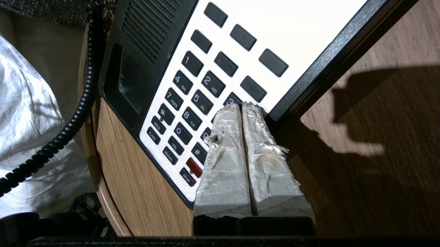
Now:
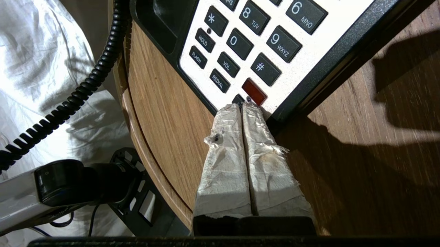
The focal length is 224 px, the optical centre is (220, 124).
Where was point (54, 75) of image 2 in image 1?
[14, 127]
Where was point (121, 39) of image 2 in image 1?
[90, 104]
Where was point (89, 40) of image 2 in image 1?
[55, 93]
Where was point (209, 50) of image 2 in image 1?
[162, 133]
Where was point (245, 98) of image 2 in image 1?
[192, 173]
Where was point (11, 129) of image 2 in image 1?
out of view
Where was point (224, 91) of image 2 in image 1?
[177, 165]
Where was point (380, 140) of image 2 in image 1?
hidden
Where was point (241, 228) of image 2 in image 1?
on the gripper
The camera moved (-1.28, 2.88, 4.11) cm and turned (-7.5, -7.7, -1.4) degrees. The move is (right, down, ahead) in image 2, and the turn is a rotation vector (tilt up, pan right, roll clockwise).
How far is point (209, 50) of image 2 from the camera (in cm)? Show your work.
In image 1: (162, 133)
Lens distortion: small
Corrected for the turn = (162, 133) rotated by (7.5, 7.7, 1.4) degrees = (193, 103)
Parallax in y = 103 − 50 = 53 px
Pixels from centre = 103 − 124 = -21 px
Depth = (focal length × move down − pixels from centre × move ahead) ÷ parallax = (224 × 2.88 − (-21) × 4.11) ÷ 53 = (645.12 − (-86.31)) ÷ 53 = 731.43 ÷ 53 = 13.8 cm
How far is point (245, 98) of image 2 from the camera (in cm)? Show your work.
In image 1: (192, 173)
Lens distortion: small
Corrected for the turn = (192, 173) rotated by (7.5, 7.7, 1.4) degrees = (222, 142)
Parallax in y = 142 − 98 = 44 px
Pixels from centre = 142 − 124 = 18 px
Depth = (focal length × move down − pixels from centre × move ahead) ÷ parallax = (224 × 2.88 − 18 × 4.11) ÷ 44 = (645.12 − 73.98) ÷ 44 = 571.14 ÷ 44 = 13.0 cm
